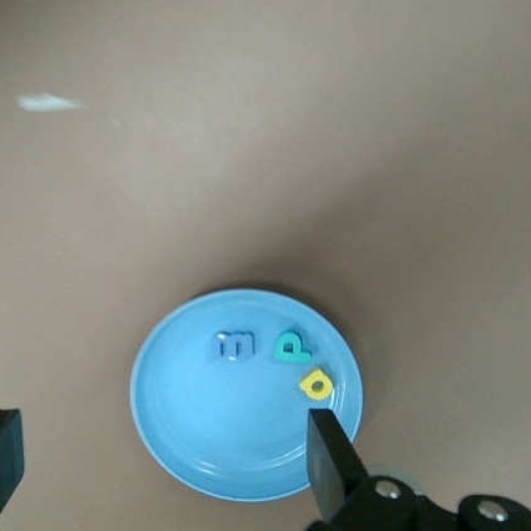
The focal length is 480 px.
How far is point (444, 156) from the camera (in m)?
0.391
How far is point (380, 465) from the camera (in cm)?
43.9
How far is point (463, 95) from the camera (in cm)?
38.2
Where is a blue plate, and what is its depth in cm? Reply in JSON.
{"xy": [227, 382], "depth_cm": 43.2}
